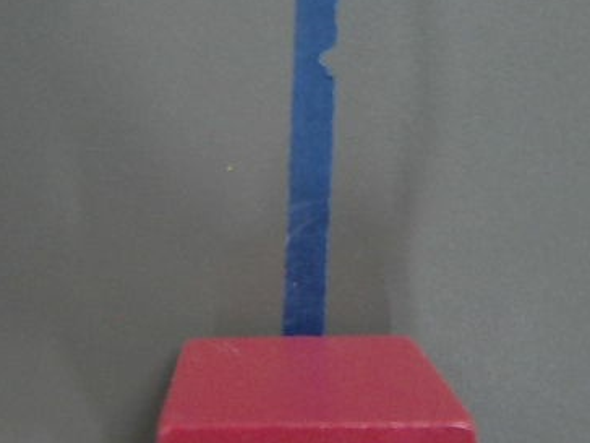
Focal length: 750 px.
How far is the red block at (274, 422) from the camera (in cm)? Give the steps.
Actual span ≈ 5.2 cm
Edges: (161, 422), (472, 422)
Apparent span = 472 - 161 = 311 px
Depth = focal length · actual span / apparent span = 750 · 5.2 / 311 = 12.5 cm
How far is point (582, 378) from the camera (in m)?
0.179
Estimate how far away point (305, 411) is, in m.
0.129
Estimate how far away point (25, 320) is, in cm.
17.3
